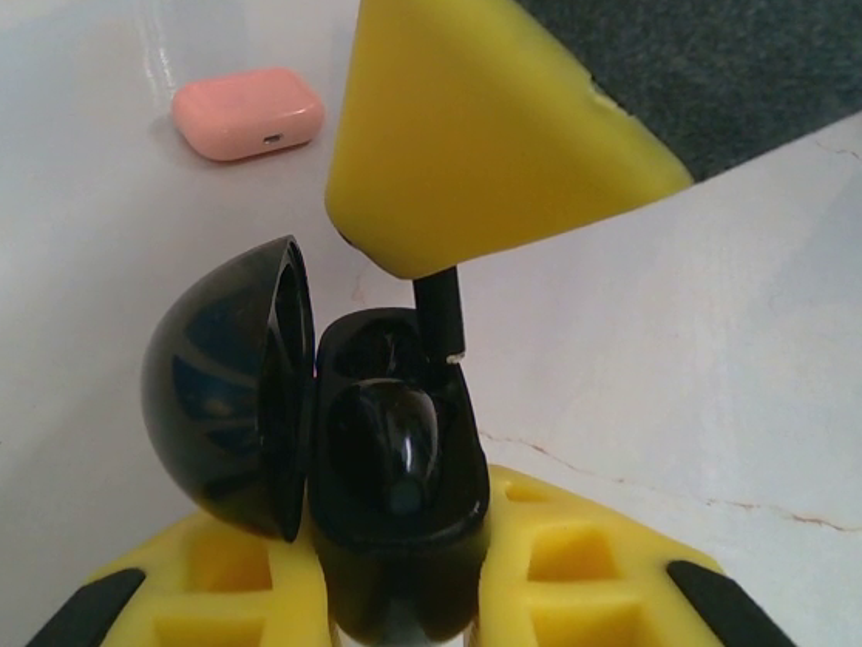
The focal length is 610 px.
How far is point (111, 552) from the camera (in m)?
0.138
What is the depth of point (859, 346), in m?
0.216
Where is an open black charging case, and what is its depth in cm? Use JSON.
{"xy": [386, 447], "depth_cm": 6.1}
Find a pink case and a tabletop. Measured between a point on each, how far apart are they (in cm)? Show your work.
Pink case: pixel (249, 115), depth: about 24.4 cm
Tabletop: pixel (56, 369), depth: about 17.0 cm
Difference across the image: about 9.8 cm
Depth difference = 24.4 - 17.0 = 7.4 cm
Distance = sqrt(difference across the image^2 + depth difference^2) = sqrt(9.8^2 + 7.4^2) = 12.3 cm
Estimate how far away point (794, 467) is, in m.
0.176
